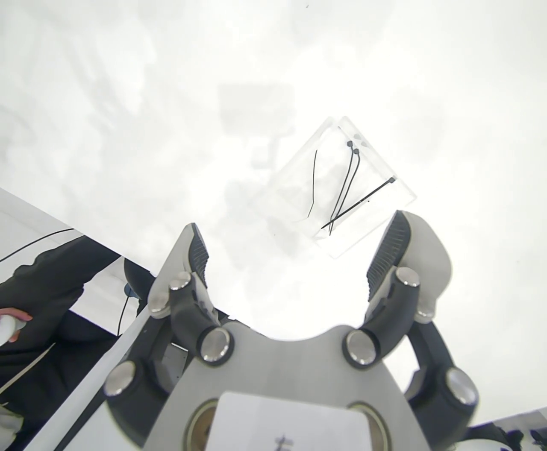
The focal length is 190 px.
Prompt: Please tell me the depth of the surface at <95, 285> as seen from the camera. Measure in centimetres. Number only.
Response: 120.0

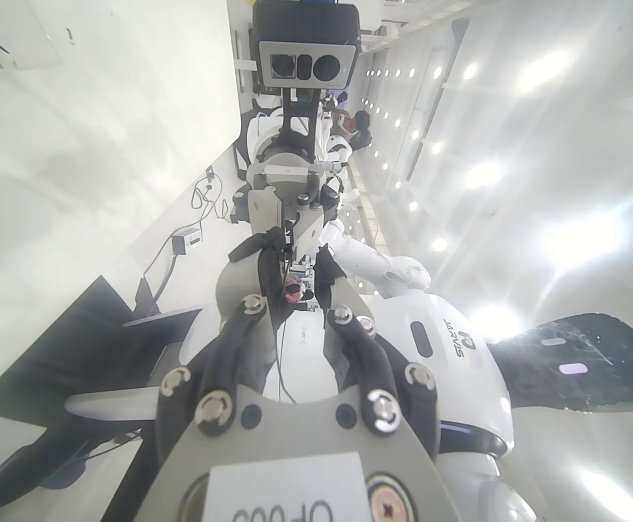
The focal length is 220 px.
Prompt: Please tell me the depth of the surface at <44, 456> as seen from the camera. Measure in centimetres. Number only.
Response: 50.5

